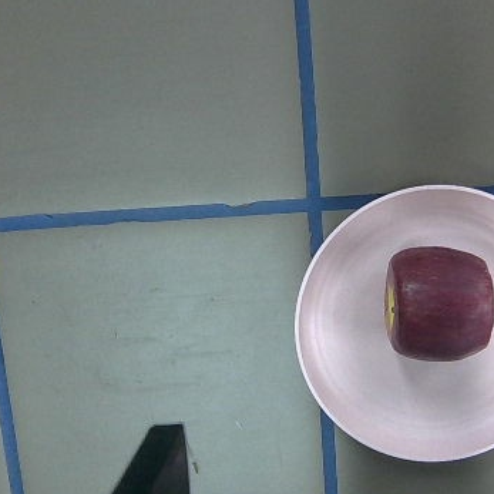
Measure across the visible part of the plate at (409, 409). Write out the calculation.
Real span ≈ 19.8 cm
Edges: (436, 185), (436, 460)
Span in pixels = 460 - 185 = 275 px
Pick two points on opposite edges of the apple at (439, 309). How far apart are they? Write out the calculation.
Real span ≈ 7.2 cm
Edges: (439, 247), (439, 360)
Span in pixels = 360 - 247 = 113 px
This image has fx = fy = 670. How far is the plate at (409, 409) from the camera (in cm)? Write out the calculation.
Distance from the camera = focal length · real span / span in pixels = 670 · 19.8 / 275 = 48.2 cm
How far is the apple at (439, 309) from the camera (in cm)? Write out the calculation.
Distance from the camera = focal length · real span / span in pixels = 670 · 7.2 / 113 = 42.7 cm
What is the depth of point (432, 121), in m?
0.464
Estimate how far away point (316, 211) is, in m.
0.473
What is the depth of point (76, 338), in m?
0.486
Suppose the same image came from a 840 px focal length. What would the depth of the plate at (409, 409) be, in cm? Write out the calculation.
Distance from the camera = focal length · real span / span in pixels = 840 · 19.8 / 275 = 60.5 cm
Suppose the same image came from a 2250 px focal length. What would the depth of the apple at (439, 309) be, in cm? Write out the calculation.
Distance from the camera = focal length · real span / span in pixels = 2250 · 7.2 / 113 = 143.4 cm
